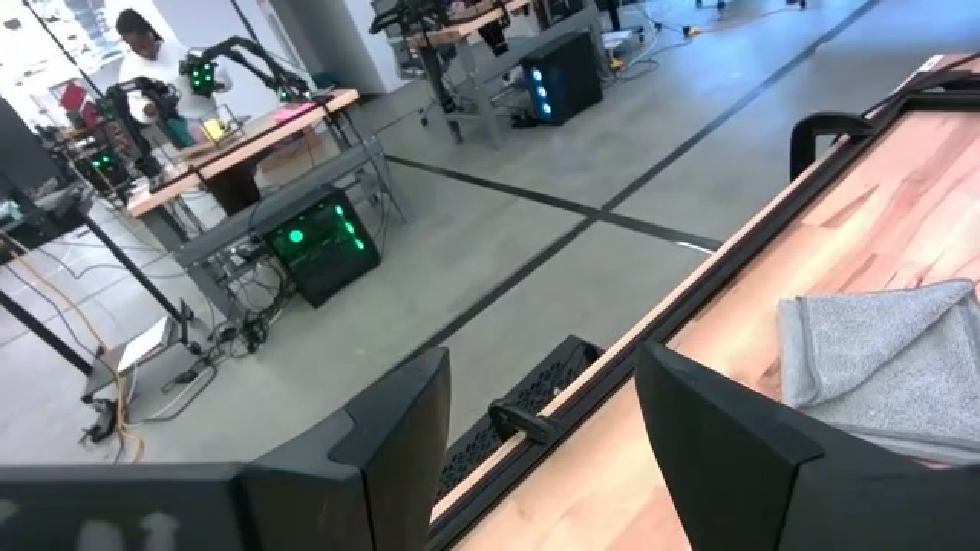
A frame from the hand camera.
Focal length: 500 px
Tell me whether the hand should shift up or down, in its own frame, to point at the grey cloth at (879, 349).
Go down.
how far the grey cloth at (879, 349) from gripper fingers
43.3 cm, roughly.
